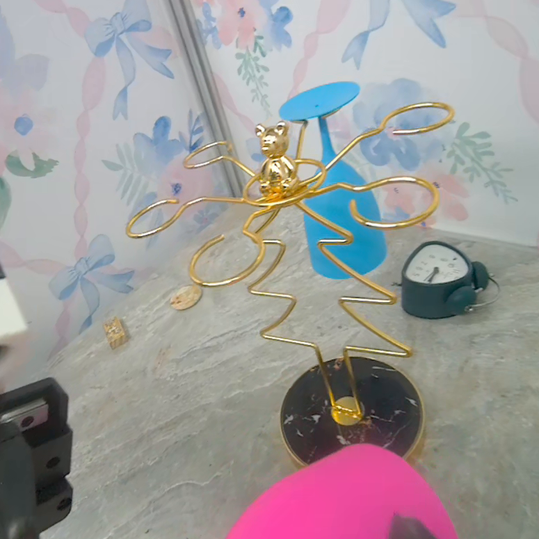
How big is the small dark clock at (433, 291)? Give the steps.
Physical size ≈ 9.6 cm
Edges: (417, 317), (461, 250)
Apparent size = sqrt((461 - 417)^2 + (317 - 250)^2) = 80 px
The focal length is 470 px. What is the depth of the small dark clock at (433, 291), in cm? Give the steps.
Distance from the camera = focal length * physical size / apparent size = 470 * 9.6 / 80 = 56.4 cm
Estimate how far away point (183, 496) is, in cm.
52.9
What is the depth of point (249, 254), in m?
0.854
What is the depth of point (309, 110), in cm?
42.5
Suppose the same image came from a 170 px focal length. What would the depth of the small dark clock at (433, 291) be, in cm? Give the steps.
Distance from the camera = focal length * physical size / apparent size = 170 * 9.6 / 80 = 20.4 cm
